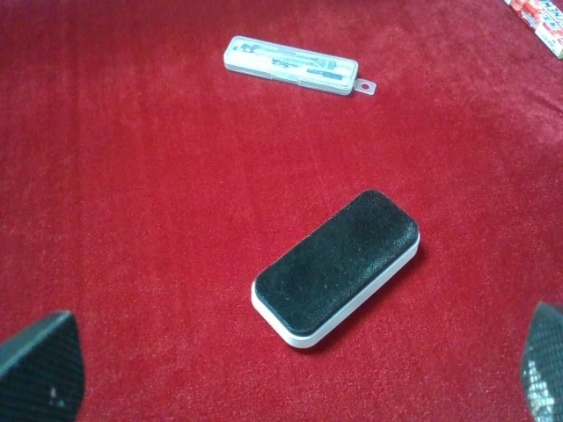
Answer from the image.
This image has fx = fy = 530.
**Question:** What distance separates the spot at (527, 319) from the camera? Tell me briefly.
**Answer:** Its depth is about 0.383 m.

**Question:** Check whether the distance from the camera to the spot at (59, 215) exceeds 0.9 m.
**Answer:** nope

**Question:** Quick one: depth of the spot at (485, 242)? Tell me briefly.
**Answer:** Around 0.416 m.

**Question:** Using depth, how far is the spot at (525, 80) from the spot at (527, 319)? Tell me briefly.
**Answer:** Approximately 0.244 m.

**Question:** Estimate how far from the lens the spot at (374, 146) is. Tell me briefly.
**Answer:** Somewhere near 0.464 m.

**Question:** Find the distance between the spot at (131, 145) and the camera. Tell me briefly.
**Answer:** 0.461 m.

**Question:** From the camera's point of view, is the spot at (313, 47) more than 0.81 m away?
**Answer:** nope

